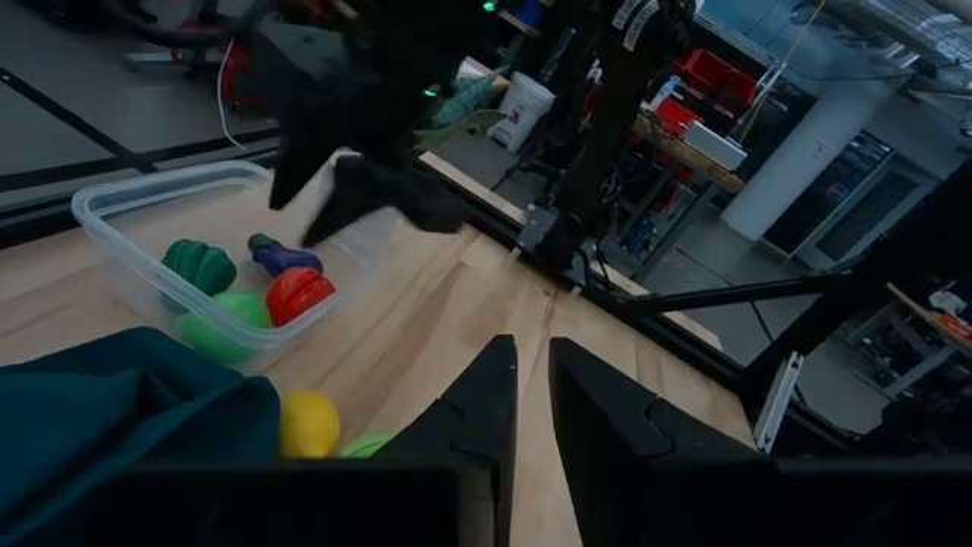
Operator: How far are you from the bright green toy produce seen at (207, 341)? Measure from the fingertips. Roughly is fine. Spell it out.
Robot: thirty centimetres
